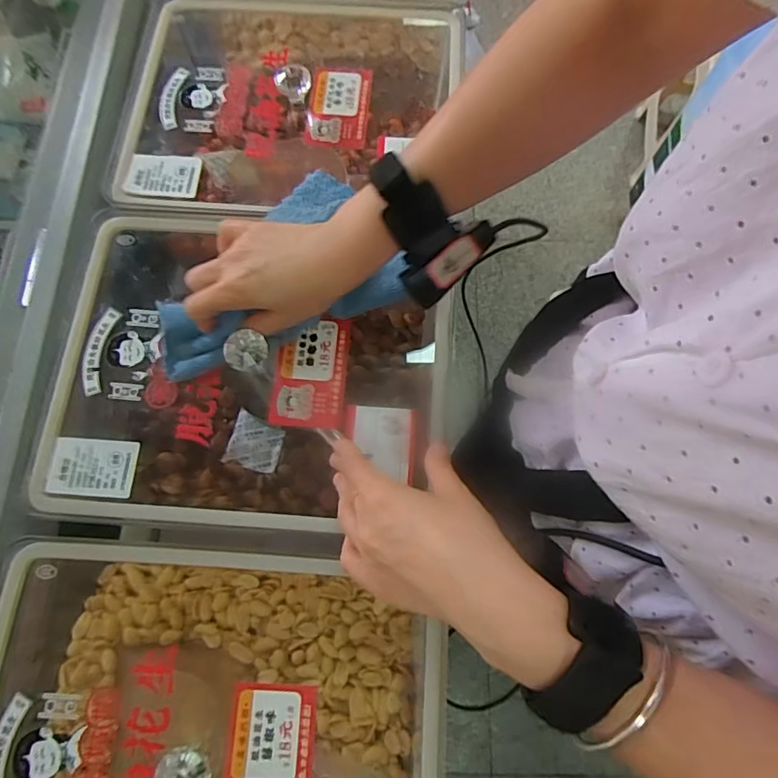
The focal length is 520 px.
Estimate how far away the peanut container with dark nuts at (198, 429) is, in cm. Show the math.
Edge pixels: (52, 389), (431, 389)
True span ≈ 32.5 cm
Span in the image = 431 − 52 = 379 px
Distance from the camera = focal length × true span ÷ span in the image = 520 × 32.5 ÷ 379 = 44.6 cm
